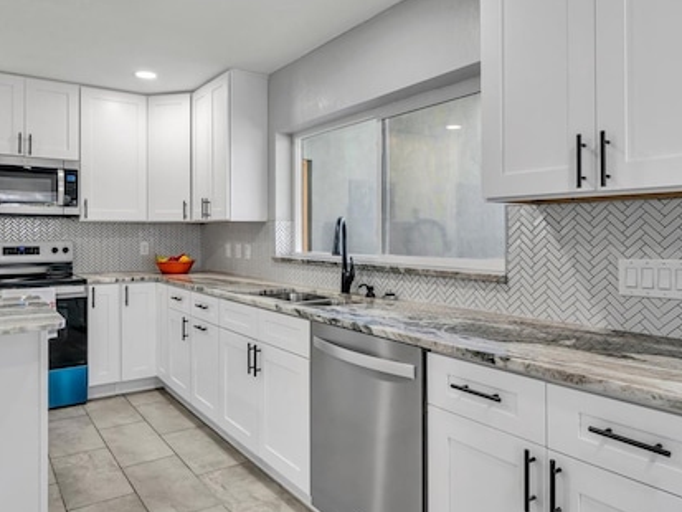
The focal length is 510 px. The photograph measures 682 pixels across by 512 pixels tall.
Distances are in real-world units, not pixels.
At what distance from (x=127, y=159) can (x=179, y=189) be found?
48cm

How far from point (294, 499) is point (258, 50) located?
103 inches

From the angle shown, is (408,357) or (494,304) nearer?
(408,357)

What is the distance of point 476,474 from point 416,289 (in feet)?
3.83

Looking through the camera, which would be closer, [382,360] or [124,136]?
[382,360]

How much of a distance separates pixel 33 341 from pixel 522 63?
2.08 meters

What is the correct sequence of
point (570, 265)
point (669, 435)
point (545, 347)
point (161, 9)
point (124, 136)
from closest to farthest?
point (669, 435) < point (545, 347) < point (570, 265) < point (161, 9) < point (124, 136)

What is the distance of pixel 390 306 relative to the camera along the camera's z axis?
2492 millimetres

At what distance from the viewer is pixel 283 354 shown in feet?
7.94

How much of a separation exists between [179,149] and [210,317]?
172cm

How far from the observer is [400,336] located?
5.88ft

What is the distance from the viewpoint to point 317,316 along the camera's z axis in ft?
7.10

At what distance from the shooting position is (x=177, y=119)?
13.6ft

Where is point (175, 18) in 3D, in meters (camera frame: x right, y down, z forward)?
(-0.92, -1.31, 2.72)

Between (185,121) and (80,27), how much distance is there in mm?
1400

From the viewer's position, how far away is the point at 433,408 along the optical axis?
171 cm

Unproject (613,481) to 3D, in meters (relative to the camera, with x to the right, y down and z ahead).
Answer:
(0.63, 0.53, 1.30)

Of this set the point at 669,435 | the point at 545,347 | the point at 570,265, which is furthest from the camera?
the point at 570,265

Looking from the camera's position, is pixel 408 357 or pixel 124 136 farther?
pixel 124 136

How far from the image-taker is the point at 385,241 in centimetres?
304

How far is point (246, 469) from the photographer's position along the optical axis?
2.72 m

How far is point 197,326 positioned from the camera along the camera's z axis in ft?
10.8

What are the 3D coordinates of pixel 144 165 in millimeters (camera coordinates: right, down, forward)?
(-1658, -758, 4150)
